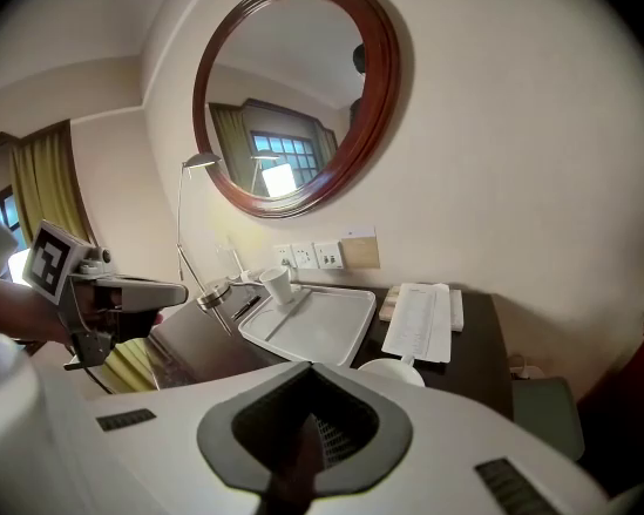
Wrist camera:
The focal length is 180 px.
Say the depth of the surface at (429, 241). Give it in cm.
37.8
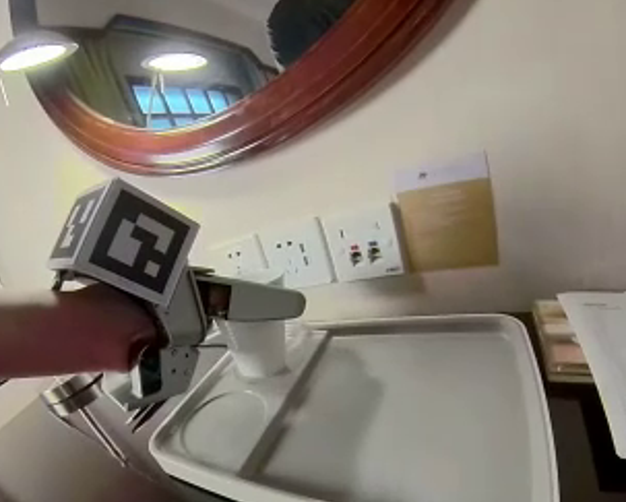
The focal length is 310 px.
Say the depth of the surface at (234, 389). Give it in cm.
29.3
